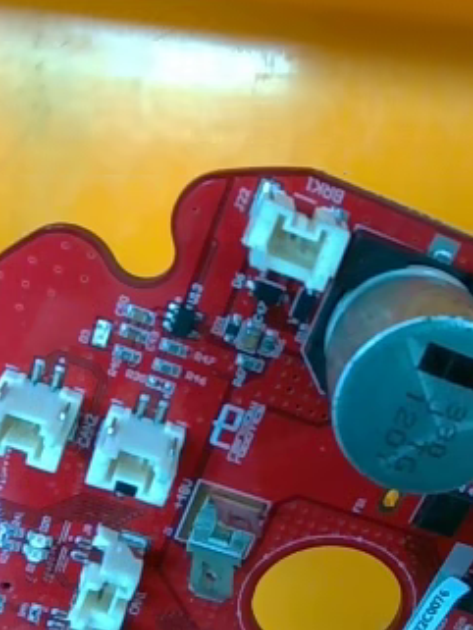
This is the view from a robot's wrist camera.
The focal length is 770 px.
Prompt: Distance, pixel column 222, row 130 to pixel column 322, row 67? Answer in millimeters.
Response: ~21 millimeters

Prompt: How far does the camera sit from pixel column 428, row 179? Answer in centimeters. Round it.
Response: About 14 centimeters from the camera.

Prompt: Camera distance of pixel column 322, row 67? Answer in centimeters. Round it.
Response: That's 14 centimeters.

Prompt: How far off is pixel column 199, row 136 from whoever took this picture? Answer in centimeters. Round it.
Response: Depth: 15 centimeters.

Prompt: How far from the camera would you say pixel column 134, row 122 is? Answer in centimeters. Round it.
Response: The depth is 15 centimeters.

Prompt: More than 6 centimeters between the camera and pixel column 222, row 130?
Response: yes

